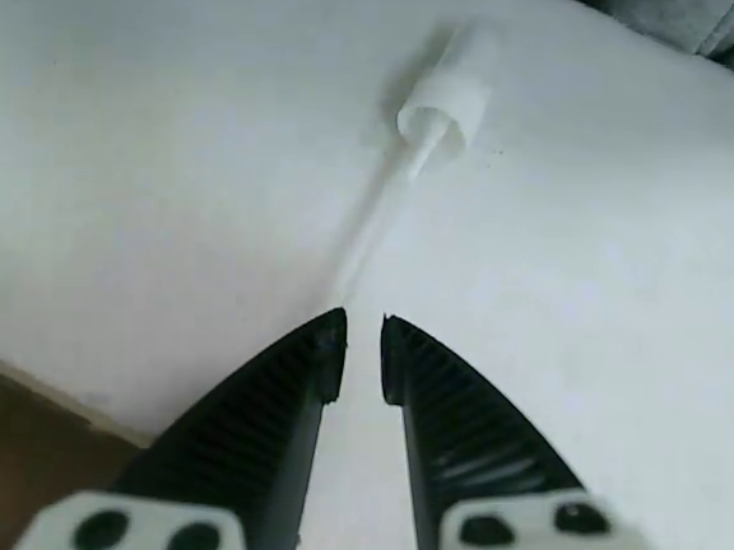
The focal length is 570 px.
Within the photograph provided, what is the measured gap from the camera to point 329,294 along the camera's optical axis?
216mm

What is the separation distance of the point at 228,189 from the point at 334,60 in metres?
0.08

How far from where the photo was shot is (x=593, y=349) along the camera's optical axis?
0.22 meters

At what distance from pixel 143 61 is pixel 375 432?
0.583 ft

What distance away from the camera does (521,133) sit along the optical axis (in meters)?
0.26

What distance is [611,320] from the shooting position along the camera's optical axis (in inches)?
9.04

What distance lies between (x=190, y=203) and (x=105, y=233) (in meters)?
0.03

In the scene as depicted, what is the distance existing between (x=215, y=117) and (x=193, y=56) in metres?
0.03

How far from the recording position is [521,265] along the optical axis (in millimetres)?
234

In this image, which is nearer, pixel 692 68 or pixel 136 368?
pixel 136 368

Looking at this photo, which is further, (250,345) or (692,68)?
(692,68)

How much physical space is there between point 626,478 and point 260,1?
0.25 metres

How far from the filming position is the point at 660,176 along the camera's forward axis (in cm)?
25.9

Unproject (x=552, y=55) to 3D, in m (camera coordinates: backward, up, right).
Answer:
(-0.275, 0.107, 0.090)

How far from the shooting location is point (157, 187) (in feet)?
0.73

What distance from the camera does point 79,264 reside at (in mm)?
207

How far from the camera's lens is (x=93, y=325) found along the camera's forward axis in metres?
0.20

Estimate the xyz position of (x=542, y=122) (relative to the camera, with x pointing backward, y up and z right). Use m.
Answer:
(-0.260, 0.070, 0.080)

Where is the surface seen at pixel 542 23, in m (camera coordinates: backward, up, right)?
(-0.282, 0.125, 0.087)

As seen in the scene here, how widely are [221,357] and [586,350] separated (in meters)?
0.14
